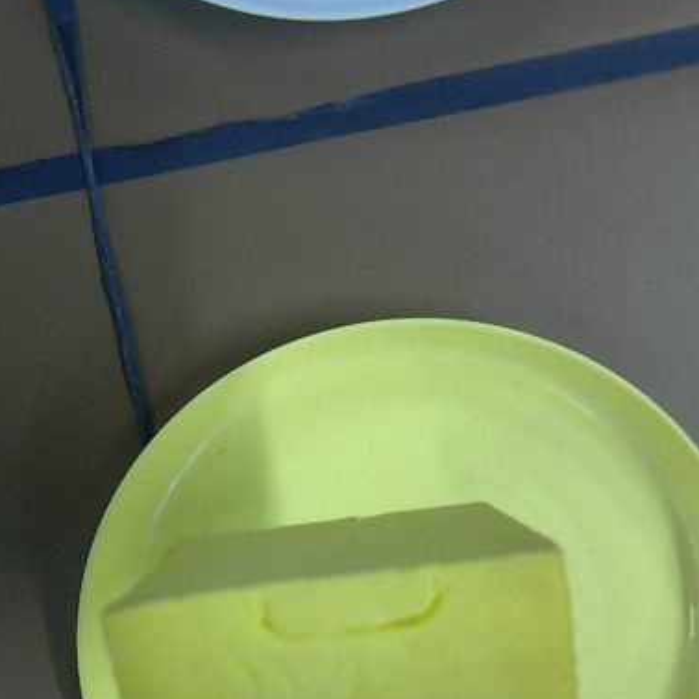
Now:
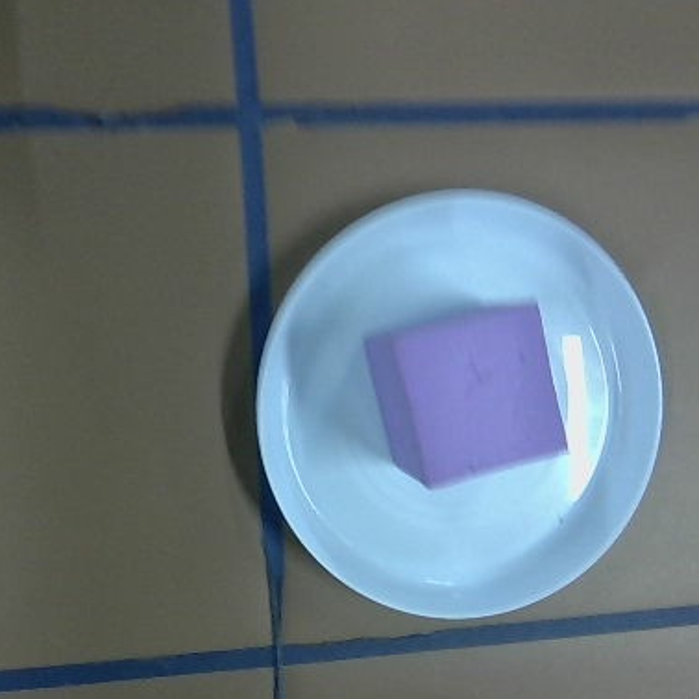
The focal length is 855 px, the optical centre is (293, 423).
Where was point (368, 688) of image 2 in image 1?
[254, 215]
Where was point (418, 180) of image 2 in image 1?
out of view
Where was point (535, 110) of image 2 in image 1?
out of view
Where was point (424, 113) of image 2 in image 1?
out of view
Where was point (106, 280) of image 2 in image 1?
out of view
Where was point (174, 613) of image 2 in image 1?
out of view
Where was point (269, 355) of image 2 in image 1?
out of view
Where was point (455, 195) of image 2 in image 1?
out of view
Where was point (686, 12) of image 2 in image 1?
out of view
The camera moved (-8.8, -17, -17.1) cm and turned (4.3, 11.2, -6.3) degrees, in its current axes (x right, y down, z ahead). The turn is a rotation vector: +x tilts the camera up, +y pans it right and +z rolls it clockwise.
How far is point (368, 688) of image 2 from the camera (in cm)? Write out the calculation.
In image 1: (254, 215)
Lens distortion: small
With the camera's turn undone = (254, 215) rotated by (-4.3, -11.2, 6.3) degrees = (105, 265)
Parallax in y = 265 − 688 = -423 px
Pixels from centre = 265 − 423 = -158 px
Depth = (focal length × move down − pixels from centre × move ahead) / parallax = (855 × (-17) − (-158) × (-17.1)) / (-423) = (-14535 − 2701.8) / (-423) = -17236.8 / (-423) = 40.7 cm
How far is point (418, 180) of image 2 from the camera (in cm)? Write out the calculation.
In image 1: out of view, so can't triangulate
Depth by eye ≈ 38.5 cm
